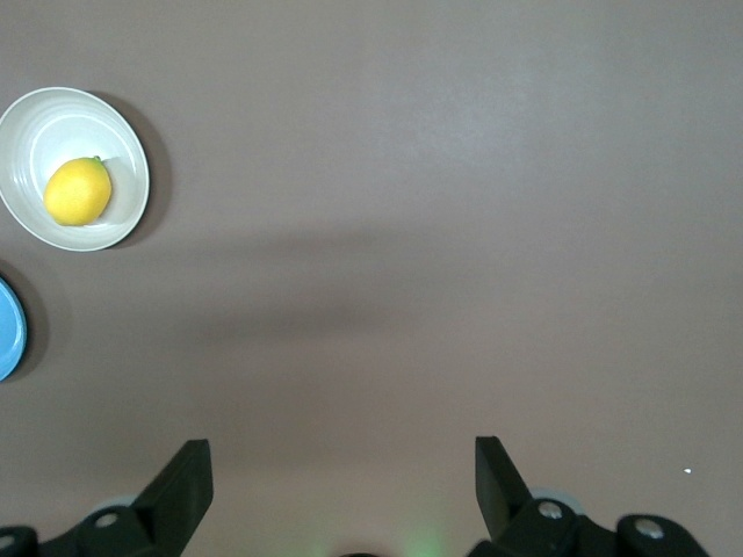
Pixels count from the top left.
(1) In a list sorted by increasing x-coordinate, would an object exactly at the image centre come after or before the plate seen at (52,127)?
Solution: after
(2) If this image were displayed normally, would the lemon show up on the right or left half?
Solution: left
